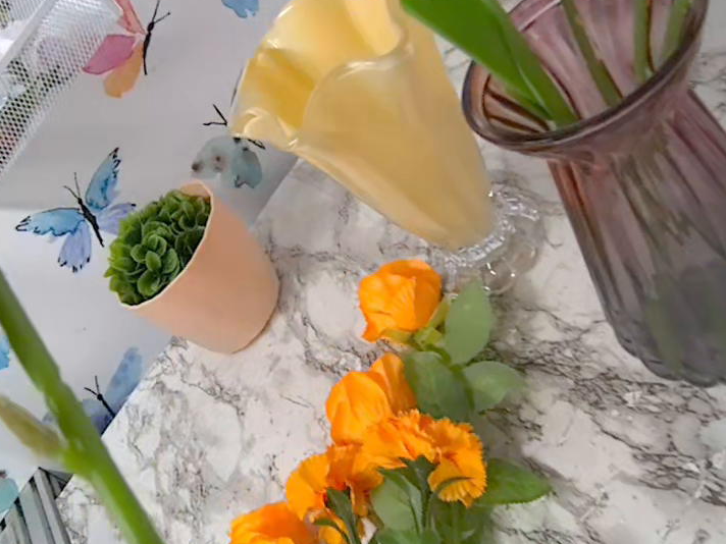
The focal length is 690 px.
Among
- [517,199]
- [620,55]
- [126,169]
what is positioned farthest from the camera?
[126,169]

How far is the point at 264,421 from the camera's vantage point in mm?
615

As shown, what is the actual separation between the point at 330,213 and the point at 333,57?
0.854ft

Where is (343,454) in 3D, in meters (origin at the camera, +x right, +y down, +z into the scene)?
(-0.018, 0.119, 0.486)

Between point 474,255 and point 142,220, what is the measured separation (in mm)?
320

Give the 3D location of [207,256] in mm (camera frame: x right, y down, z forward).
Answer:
(-141, -13, 595)

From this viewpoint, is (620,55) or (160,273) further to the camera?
(160,273)

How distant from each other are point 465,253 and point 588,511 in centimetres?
18.5

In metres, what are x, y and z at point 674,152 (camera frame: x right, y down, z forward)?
(0.124, -0.046, 0.322)

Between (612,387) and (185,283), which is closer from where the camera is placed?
(612,387)

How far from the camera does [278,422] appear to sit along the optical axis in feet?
1.99

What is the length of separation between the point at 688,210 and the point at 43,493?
0.71m

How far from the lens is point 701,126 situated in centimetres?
33.0

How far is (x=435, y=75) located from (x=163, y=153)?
44.2 cm

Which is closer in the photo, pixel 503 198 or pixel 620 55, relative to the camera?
pixel 620 55

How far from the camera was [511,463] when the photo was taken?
0.48 m

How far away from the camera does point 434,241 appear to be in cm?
52.7

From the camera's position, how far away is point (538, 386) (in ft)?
1.63

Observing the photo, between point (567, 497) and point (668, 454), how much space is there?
5.9 cm

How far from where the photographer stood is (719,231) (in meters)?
0.34

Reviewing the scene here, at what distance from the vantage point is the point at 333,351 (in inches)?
24.07

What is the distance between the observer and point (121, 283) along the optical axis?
0.64 meters

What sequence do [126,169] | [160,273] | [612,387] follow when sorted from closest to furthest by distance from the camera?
[612,387], [160,273], [126,169]
